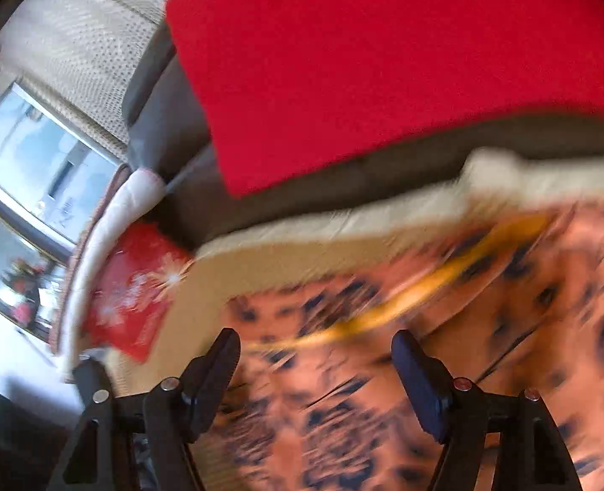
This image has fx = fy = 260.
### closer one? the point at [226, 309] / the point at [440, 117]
the point at [440, 117]

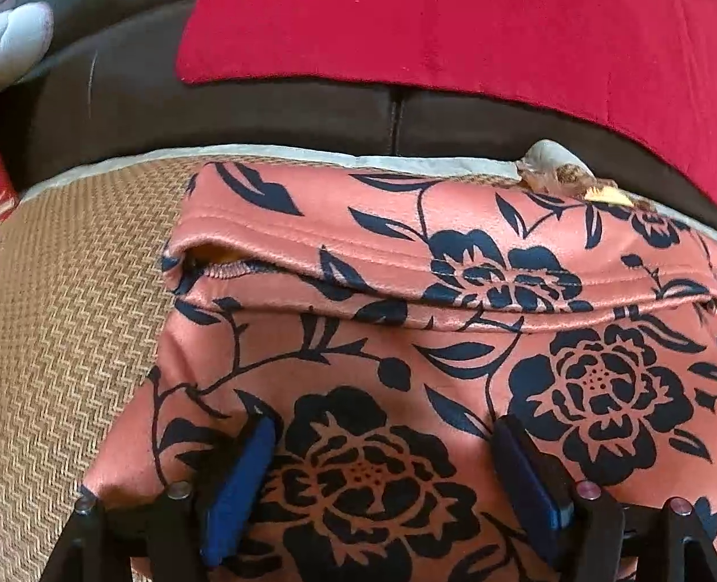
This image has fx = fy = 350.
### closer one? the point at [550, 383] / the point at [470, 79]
the point at [550, 383]

